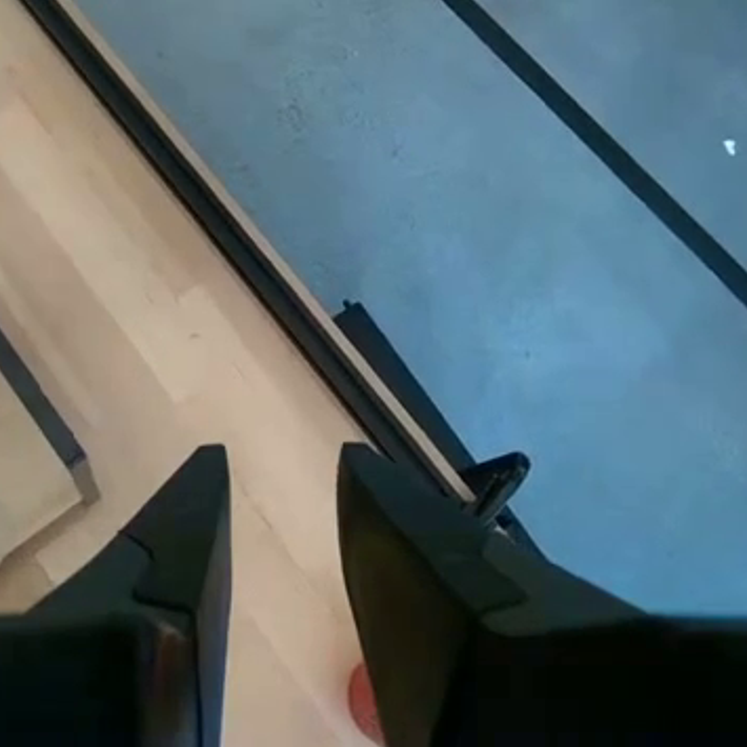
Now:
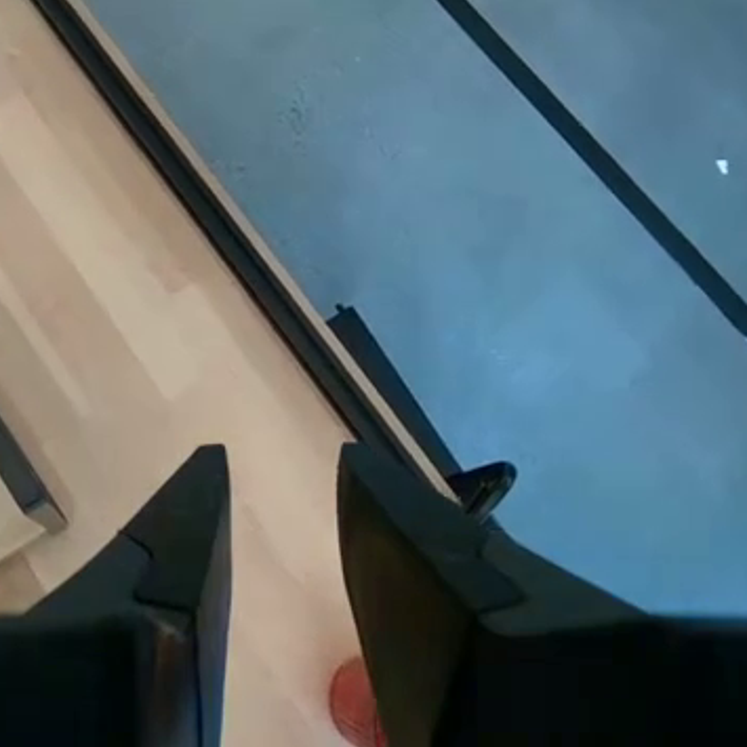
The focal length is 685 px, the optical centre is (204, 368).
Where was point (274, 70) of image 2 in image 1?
[273, 68]
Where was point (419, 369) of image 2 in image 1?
[429, 362]
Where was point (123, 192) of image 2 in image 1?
[124, 196]
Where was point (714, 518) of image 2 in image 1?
[734, 502]
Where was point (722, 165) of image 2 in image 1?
[730, 145]
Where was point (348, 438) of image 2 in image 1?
[354, 435]
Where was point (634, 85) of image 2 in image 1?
[637, 68]
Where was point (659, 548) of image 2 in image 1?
[679, 534]
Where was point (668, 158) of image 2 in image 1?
[674, 141]
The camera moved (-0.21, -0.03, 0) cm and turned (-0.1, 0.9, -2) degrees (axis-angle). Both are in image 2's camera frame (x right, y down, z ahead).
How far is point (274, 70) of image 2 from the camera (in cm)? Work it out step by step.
Same point in image 1: (273, 68)
Lens distortion: small
With the camera's turn undone = (273, 68) rotated by (0.1, -0.9, 2) degrees = (273, 69)
Parallax in x = 273 − 274 = -1 px, too small to triangulate
Estimated depth ≈ 164.4 cm
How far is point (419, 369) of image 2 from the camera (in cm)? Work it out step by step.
Same point in image 1: (429, 362)
Lens distortion: small
With the camera's turn undone = (429, 362) rotated by (0.1, -0.9, 2) degrees = (417, 368)
Parallax in x = 417 − 419 = -2 px, too small to triangulate
Estimated depth ≈ 146.4 cm
